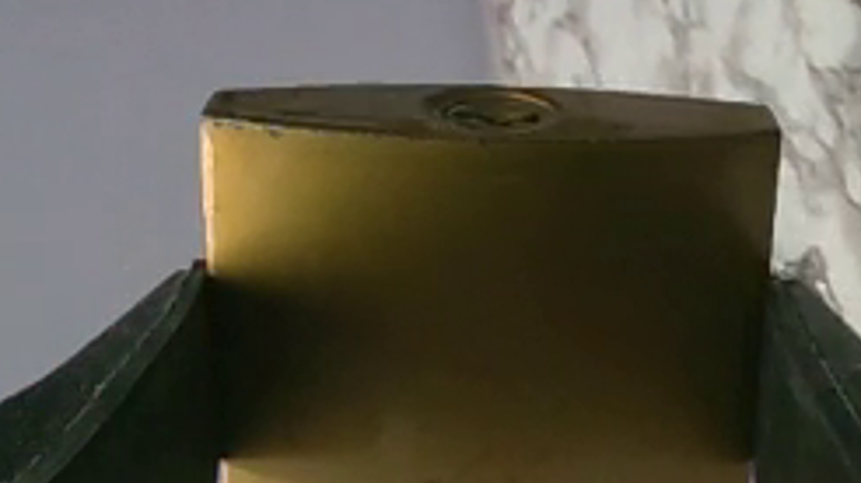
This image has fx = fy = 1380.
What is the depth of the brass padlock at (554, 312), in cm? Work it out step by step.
True size ≈ 5.4 cm
Opposite edges: (214, 305), (760, 317)
Size in the image = √((760 - 214)² + (317 - 305)²) = 546 px
Depth = focal length × true size / size in the image = 1380 × 5.4 / 546 = 13.6 cm
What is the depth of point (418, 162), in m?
0.13
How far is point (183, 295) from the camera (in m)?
0.13
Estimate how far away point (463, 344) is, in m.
0.13
